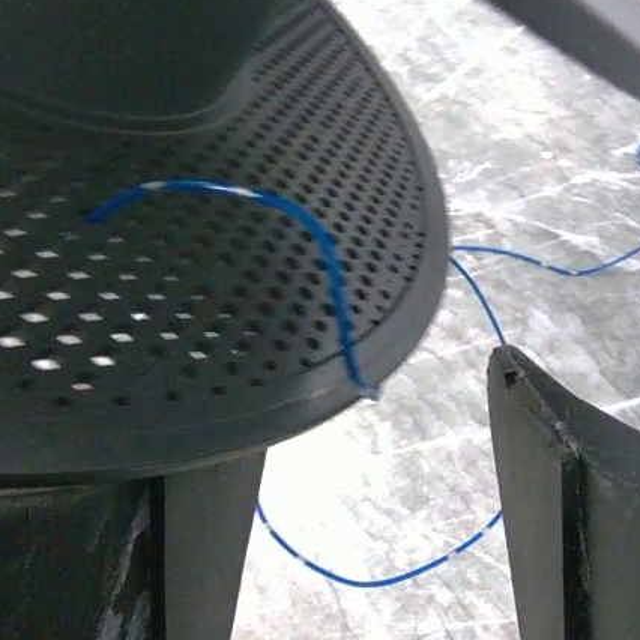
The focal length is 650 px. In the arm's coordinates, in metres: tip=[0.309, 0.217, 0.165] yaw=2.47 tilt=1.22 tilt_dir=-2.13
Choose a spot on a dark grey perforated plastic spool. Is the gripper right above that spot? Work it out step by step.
Dark grey perforated plastic spool: at (8, 346)
Going straight down, the gripper lands at: (381, 358)
Offset right in the image ≈ -0.013 m
Offset up in the image ≈ -0.016 m
Image right, in the arm's axes = (cos(yaw), sin(yaw)) = (cos(2.47), sin(2.47)) = (-0.783, 0.622)
Image up, in the arm's axes = (-sin(yaw), cos(yaw)) = (-0.622, -0.783)
Move = offset right * image right + offset up * image up = -0.013 * (-0.783, 0.622) + (-0.016) * (-0.622, -0.783) = (0.020, 0.004) m
Target = tip + move = (0.309, 0.217) + (0.020, 0.004) = (0.329, 0.221) m
Distance to move = sqrt(0.020^2 + 0.004^2) = 0.02040 m
Lined up (within 0.02 m)? 0.02040 >= 0.02, so no
